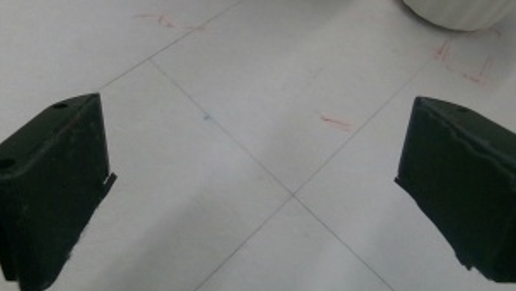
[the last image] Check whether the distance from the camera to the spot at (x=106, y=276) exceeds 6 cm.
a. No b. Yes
b.
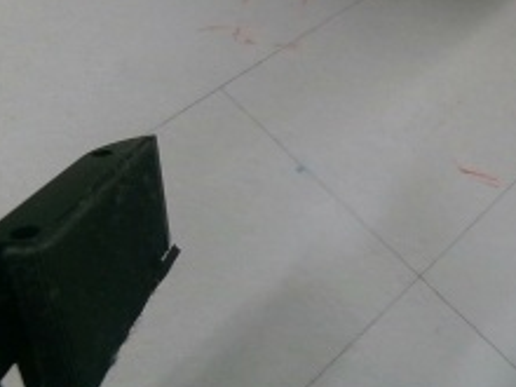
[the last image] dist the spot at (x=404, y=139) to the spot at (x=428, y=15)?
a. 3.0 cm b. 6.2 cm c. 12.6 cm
b.
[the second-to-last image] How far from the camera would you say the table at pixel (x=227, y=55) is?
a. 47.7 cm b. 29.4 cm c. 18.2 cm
c.
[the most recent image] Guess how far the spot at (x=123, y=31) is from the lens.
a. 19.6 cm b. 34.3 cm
a.
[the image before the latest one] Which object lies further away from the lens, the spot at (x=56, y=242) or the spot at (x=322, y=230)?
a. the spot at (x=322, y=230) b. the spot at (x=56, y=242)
a.
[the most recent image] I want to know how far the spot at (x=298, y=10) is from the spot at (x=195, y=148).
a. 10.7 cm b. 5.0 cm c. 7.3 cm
c.
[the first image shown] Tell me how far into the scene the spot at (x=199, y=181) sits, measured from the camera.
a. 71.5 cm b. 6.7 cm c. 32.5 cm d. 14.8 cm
d.
